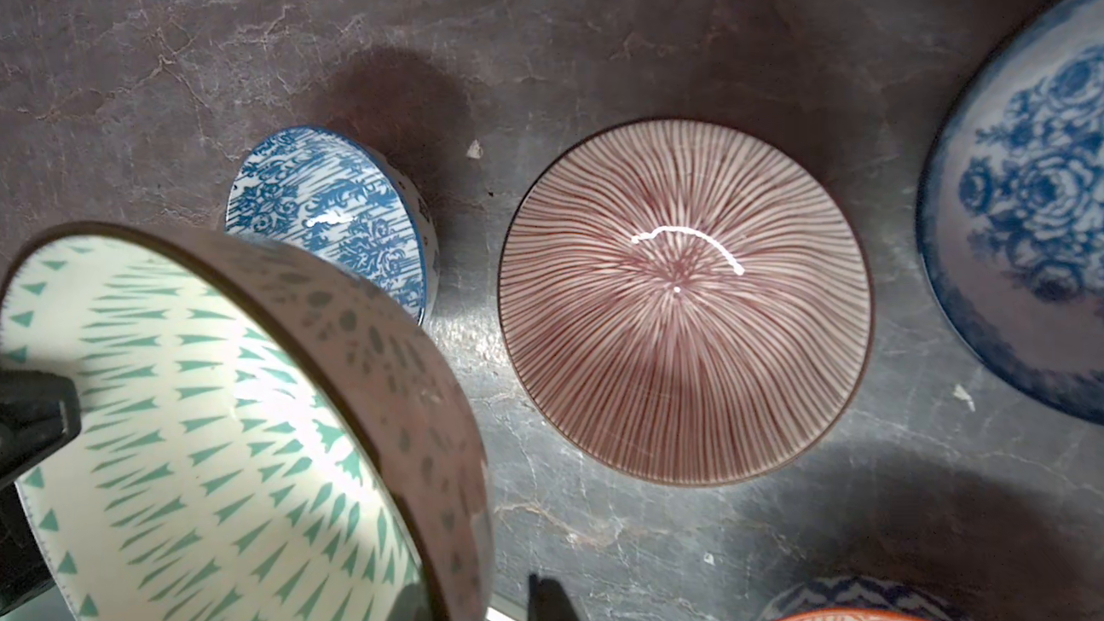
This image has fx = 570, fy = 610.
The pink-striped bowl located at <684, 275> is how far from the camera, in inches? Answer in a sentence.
Looking through the camera, the pink-striped bowl located at <684, 275> is about 8.8 inches away.
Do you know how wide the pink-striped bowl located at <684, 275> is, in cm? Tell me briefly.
The pink-striped bowl located at <684, 275> is roughly 11.4 centimetres across.
